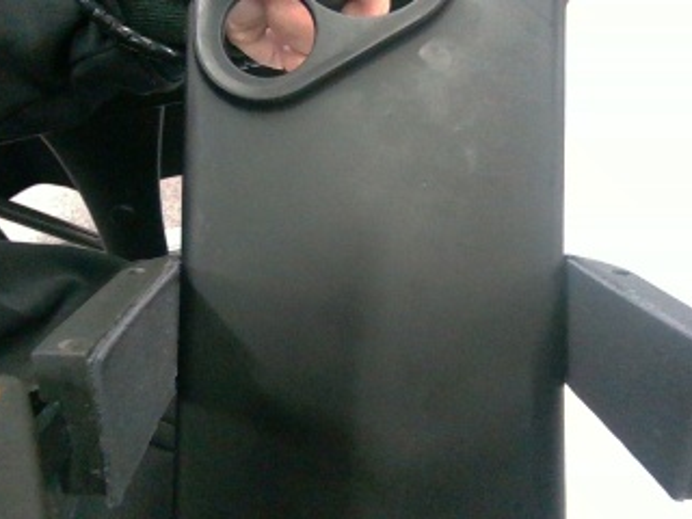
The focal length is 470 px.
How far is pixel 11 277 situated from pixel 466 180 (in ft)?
1.114

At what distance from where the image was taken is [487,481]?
8.3 cm

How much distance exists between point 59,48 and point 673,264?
370mm

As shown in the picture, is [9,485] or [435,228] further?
[435,228]

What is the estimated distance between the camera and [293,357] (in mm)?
82

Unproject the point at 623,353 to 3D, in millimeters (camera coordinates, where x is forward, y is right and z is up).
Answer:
(75, 43, -15)

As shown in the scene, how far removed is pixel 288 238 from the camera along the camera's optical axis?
3.22 inches

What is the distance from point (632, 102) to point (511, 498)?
42.5 cm

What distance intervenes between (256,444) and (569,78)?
473mm

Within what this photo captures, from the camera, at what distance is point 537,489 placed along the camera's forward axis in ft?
0.273

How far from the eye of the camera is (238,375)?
82mm

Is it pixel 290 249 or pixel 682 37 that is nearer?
pixel 290 249

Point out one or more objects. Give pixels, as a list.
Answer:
- cutout (301,33)

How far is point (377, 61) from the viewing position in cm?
8.3

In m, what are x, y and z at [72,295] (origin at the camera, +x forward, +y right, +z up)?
(0.329, -0.197, -0.026)

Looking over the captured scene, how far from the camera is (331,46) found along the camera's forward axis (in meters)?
0.081

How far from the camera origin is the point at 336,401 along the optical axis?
8.2 centimetres

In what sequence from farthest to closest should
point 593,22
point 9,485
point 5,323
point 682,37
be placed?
1. point 593,22
2. point 682,37
3. point 5,323
4. point 9,485
